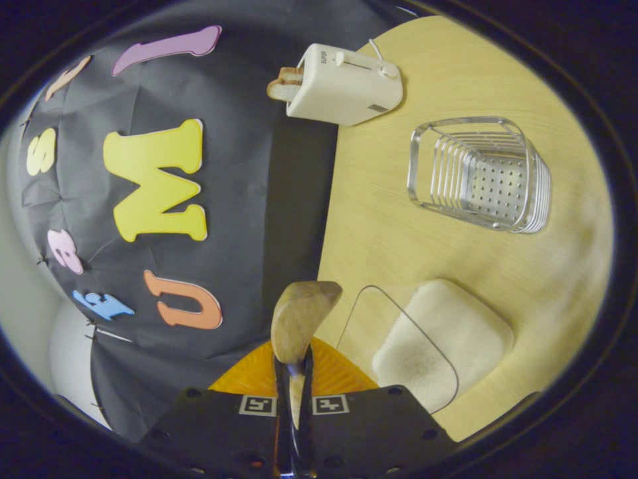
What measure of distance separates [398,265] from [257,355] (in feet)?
0.961

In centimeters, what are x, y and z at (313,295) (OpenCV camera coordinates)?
(-0.2, 3.0, 10.1)

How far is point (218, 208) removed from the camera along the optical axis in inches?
20.50

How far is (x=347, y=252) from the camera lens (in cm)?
50.2

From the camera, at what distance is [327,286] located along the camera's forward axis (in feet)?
0.351

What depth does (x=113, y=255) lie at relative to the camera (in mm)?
490

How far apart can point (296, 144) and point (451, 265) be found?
0.449 meters

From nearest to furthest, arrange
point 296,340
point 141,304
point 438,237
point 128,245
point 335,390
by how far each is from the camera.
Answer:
1. point 335,390
2. point 296,340
3. point 438,237
4. point 128,245
5. point 141,304

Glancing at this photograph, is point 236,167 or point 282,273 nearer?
point 236,167

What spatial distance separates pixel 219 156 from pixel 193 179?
0.311 ft

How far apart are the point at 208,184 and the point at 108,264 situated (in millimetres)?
528

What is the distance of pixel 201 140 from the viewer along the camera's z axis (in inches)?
16.24

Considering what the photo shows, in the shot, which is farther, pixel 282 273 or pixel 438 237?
pixel 282 273

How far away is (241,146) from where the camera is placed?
0.452 meters

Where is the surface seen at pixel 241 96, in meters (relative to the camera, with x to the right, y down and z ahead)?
(-0.159, -0.383, 0.382)

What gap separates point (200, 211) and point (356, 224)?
0.394 metres

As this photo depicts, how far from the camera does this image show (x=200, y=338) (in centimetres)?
75.5

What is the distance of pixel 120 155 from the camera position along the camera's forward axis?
0.345 meters

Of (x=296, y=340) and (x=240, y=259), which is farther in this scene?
(x=240, y=259)

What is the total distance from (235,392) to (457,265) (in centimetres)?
27.4

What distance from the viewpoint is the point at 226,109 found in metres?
0.389

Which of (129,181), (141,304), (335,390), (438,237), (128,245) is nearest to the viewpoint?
(335,390)

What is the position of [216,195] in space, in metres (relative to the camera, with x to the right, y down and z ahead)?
(-0.254, -0.133, 0.501)
